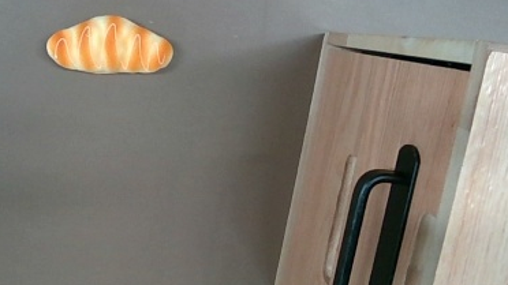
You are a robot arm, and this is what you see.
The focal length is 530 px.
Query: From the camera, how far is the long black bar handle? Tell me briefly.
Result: 387 millimeters, roughly.
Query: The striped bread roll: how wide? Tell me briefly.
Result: Somewhere near 63 millimeters.
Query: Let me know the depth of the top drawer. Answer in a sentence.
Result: I'd say 467 millimeters.
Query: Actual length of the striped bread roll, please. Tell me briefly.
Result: Looks like 137 millimeters.
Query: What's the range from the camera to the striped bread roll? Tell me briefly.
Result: 566 millimeters, roughly.
